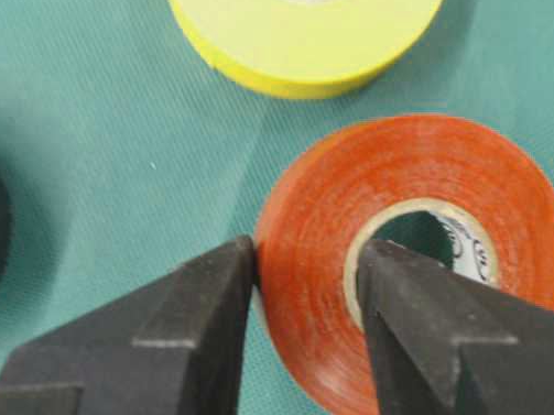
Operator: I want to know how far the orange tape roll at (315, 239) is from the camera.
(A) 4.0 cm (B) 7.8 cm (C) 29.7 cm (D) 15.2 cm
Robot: (D) 15.2 cm
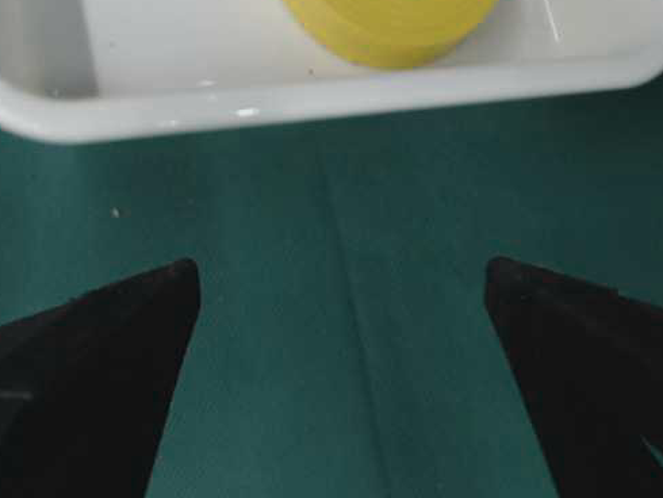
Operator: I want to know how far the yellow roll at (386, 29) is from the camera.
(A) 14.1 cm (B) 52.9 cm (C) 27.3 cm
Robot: (C) 27.3 cm
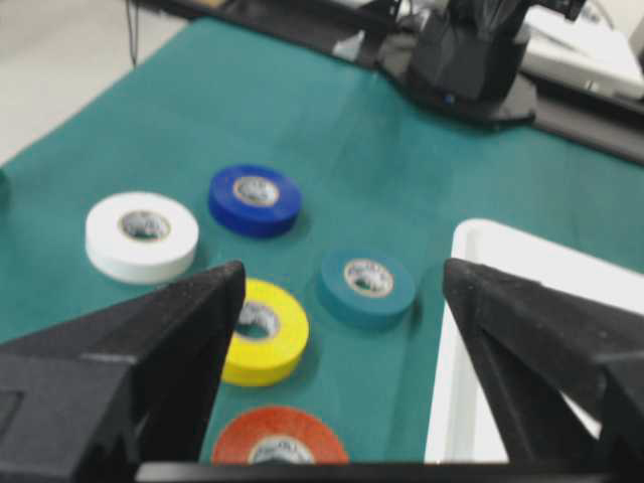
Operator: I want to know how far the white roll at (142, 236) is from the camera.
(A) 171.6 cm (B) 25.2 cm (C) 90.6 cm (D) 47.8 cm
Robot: (D) 47.8 cm
